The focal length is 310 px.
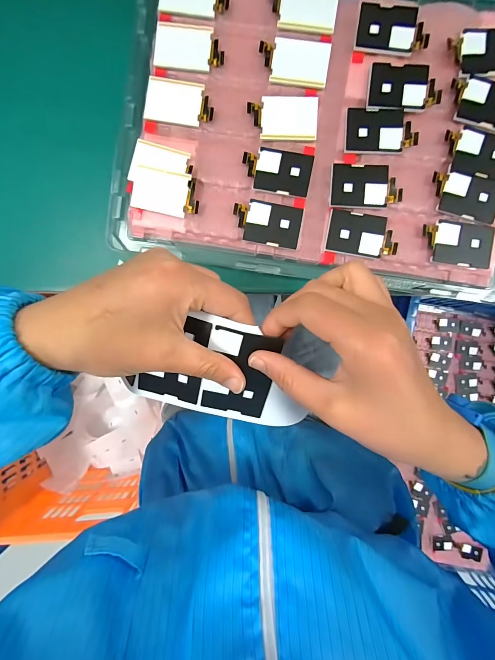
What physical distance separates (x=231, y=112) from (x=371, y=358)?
24.0 cm

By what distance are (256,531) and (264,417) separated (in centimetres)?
7.4

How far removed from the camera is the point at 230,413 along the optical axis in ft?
0.763

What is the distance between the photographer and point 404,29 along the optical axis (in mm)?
253

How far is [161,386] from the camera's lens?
0.753ft

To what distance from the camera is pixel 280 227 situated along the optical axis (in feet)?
0.854

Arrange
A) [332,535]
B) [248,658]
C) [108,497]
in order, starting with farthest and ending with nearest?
[108,497]
[332,535]
[248,658]

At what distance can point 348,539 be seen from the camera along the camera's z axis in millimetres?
220

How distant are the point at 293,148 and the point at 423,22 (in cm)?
14.0

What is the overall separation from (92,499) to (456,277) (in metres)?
0.881

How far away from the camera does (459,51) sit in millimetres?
252

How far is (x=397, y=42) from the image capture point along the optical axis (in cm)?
25.4

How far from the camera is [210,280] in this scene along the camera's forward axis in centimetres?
17.9

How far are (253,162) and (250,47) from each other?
0.093 m

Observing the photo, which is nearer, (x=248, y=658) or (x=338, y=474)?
(x=248, y=658)

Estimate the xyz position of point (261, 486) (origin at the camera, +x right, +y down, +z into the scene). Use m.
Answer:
(0.015, 0.175, 0.345)

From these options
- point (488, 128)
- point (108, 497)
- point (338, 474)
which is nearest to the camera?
point (488, 128)

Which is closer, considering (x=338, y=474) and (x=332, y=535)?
(x=332, y=535)

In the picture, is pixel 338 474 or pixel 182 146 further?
pixel 338 474

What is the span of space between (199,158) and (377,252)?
0.172m

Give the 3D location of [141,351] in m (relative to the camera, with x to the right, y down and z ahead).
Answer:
(-0.058, 0.012, 0.169)

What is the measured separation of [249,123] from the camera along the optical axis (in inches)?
10.37

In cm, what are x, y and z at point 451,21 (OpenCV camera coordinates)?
(16.6, -25.1, 25.2)
